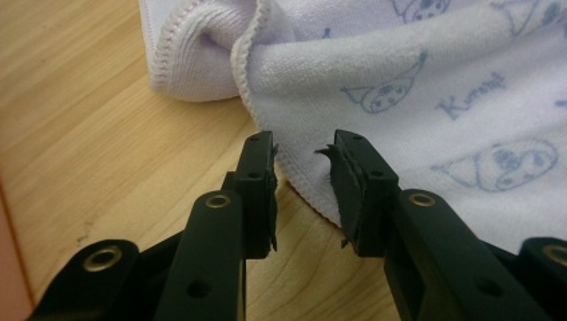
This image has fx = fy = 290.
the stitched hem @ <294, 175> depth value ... 10.1 centimeters.
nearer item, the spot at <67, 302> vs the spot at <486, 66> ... The spot at <67, 302>.
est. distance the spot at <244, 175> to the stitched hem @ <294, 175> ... 2.8 centimeters.
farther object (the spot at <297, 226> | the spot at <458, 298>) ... The spot at <297, 226>.
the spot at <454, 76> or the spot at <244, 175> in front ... The spot at <244, 175>.
